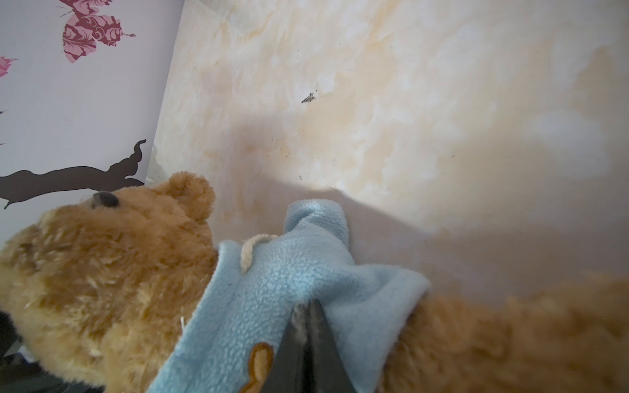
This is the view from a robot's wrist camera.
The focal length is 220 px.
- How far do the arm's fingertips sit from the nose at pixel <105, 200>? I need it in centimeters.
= 11.0
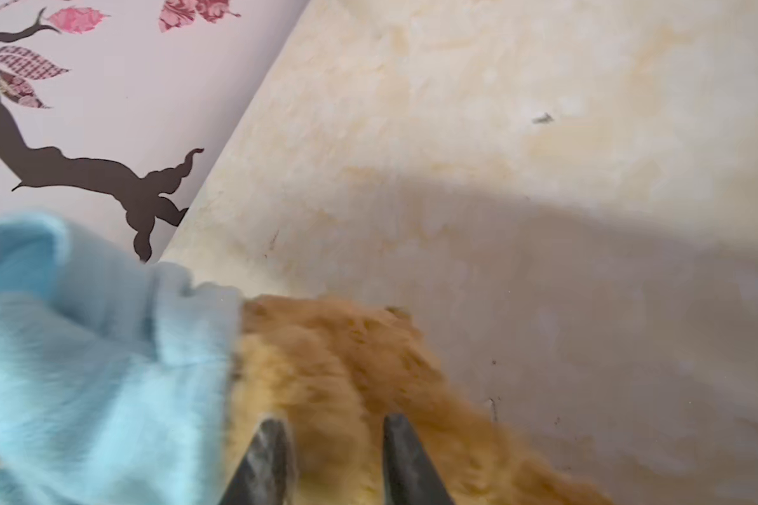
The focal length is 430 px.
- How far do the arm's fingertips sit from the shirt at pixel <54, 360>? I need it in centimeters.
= 8.0
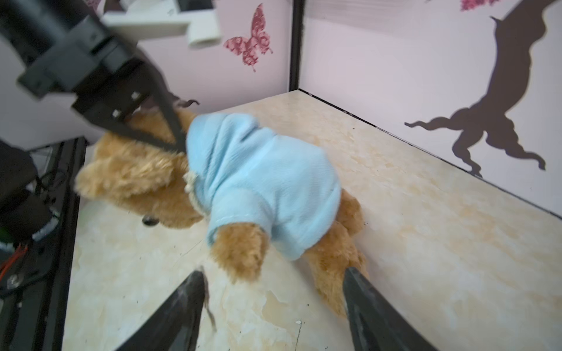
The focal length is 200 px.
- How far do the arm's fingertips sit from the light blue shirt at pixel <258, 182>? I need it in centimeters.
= 8.2
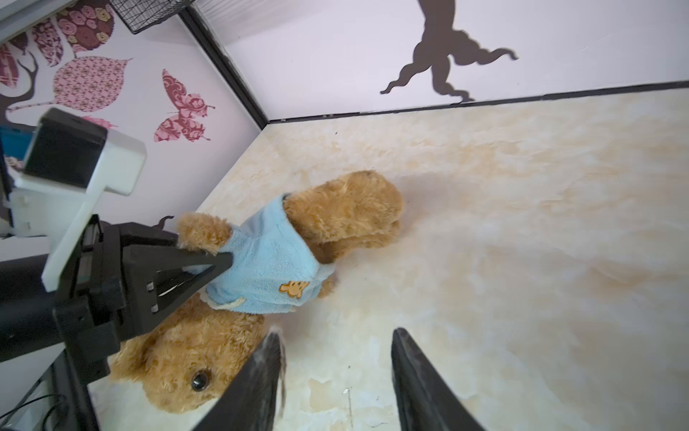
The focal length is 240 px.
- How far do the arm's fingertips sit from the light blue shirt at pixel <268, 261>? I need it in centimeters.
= 14.8
